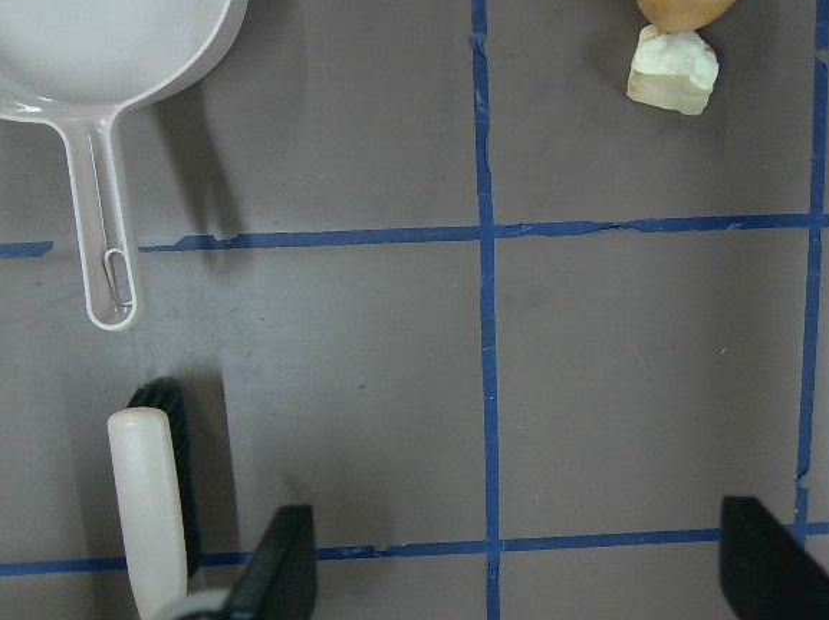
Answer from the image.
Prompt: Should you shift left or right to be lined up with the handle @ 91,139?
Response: Pretty sure it's left.

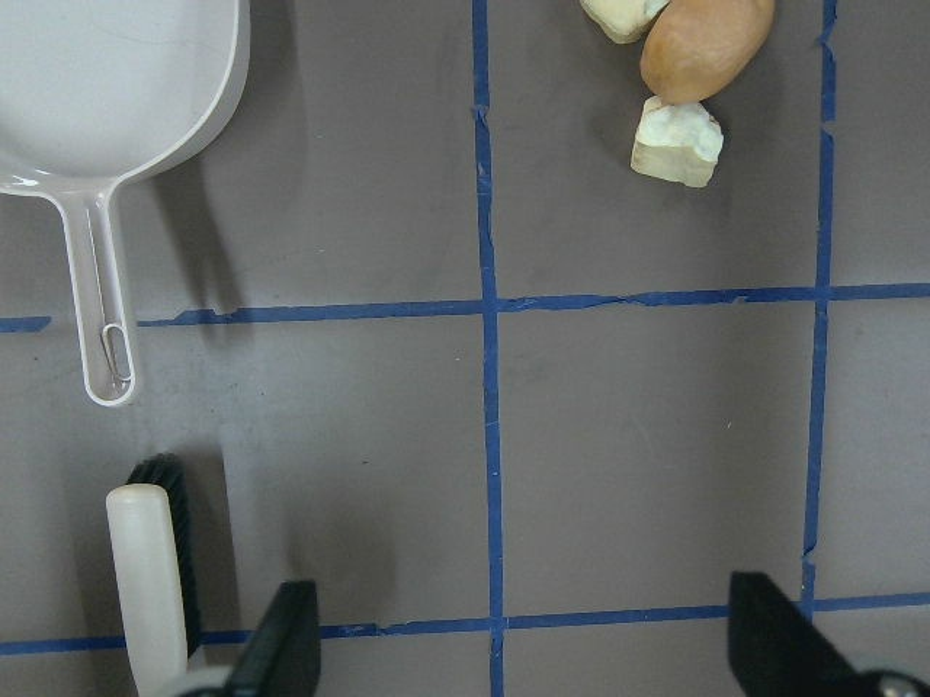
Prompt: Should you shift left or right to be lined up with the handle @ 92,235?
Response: Pretty sure it's left.

